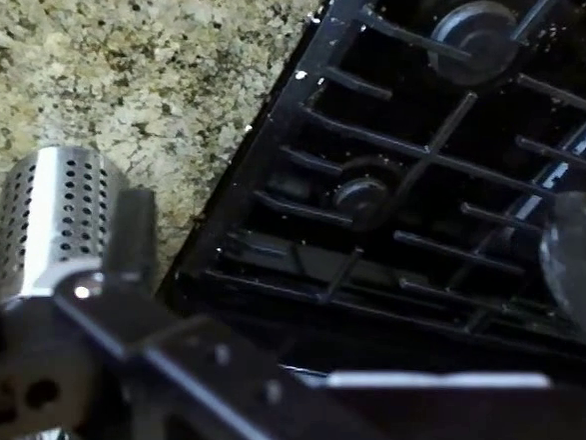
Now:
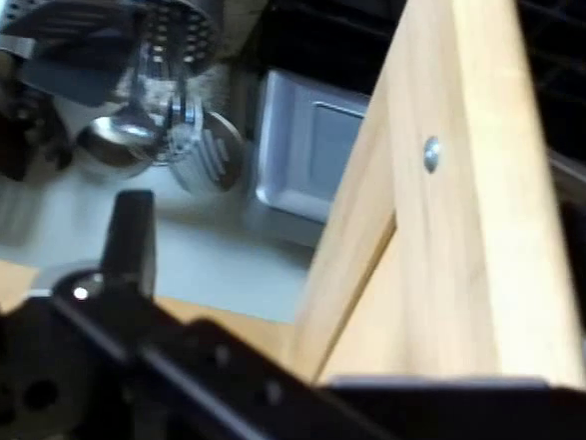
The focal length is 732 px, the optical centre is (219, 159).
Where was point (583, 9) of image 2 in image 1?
[502, 249]
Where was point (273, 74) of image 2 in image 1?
hidden
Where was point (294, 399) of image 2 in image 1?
on the gripper
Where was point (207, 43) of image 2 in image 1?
hidden
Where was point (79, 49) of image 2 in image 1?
out of view
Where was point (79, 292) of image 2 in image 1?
on the gripper
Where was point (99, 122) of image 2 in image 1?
out of view
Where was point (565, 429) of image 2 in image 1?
on the gripper
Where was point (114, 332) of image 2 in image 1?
on the gripper
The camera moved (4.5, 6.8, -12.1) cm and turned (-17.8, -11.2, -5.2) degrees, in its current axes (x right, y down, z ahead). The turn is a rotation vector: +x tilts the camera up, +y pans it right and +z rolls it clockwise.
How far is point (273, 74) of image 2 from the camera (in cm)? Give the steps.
In image 1: hidden, so can't triangulate
Depth by eye ≈ 82.3 cm
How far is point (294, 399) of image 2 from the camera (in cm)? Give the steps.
In image 1: it moves with the camera, so can't triangulate
Depth by eye ≈ 8.3 cm
